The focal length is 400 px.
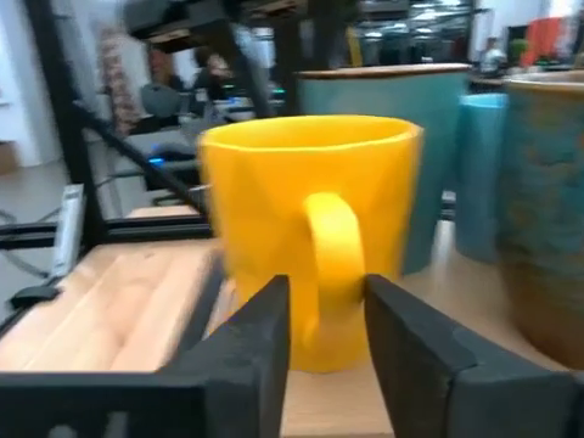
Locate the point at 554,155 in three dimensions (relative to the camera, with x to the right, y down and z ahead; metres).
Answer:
(0.087, -0.021, 0.130)

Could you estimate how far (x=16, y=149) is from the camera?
173.81 inches

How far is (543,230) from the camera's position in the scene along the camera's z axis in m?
0.140

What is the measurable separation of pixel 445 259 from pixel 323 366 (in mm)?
142

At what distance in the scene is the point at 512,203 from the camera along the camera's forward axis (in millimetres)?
151

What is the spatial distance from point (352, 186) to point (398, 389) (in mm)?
72

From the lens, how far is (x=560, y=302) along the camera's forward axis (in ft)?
0.476

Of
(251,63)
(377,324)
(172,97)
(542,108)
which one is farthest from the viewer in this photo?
(172,97)

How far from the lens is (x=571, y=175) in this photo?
12.6 cm

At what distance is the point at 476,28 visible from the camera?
458.3 cm

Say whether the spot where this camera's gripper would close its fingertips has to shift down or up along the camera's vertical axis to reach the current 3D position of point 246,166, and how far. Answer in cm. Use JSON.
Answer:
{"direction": "up", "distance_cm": 3.7}

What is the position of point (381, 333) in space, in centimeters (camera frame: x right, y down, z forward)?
(2.0, 2.6, 9.0)

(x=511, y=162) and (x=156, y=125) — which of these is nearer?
(x=511, y=162)

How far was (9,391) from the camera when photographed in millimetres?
34

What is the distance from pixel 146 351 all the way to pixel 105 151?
0.410 m

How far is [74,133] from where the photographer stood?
1.962 ft

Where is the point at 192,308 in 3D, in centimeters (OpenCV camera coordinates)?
(-12.2, 11.0, 48.6)

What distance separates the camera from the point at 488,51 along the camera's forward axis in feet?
14.857

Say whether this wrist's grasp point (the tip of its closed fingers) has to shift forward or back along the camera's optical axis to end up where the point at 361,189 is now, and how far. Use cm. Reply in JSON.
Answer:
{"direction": "forward", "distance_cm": 2.9}

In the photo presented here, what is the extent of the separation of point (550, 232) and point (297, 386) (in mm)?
112

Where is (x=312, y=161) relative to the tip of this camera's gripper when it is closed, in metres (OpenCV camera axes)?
(-0.004, -0.038, 0.020)

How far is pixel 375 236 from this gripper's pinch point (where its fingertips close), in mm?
49

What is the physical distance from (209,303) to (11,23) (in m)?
5.070

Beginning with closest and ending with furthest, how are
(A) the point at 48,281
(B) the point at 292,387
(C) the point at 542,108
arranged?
(C) the point at 542,108
(B) the point at 292,387
(A) the point at 48,281

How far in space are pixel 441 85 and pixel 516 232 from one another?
8.8cm

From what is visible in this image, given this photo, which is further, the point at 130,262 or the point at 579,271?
the point at 130,262

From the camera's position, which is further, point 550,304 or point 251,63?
point 251,63
